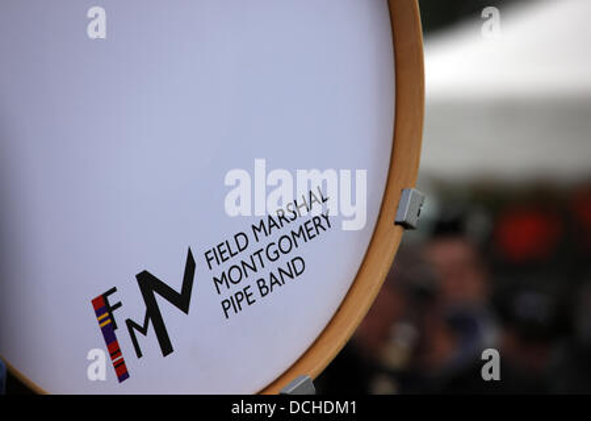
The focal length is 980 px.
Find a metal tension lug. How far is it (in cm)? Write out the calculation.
Location: (409, 208)
Endpoints: (405, 228), (414, 188)
Apparent size = sqrt((414 - 405)^2 + (228 - 188)^2) = 41 px
True size: about 4.8 cm
Depth = focal length * true size / apparent size = 980 * 4.8 / 41 = 114.7 cm
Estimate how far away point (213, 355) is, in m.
1.13
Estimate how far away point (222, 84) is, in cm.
110.1
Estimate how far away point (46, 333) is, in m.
1.10
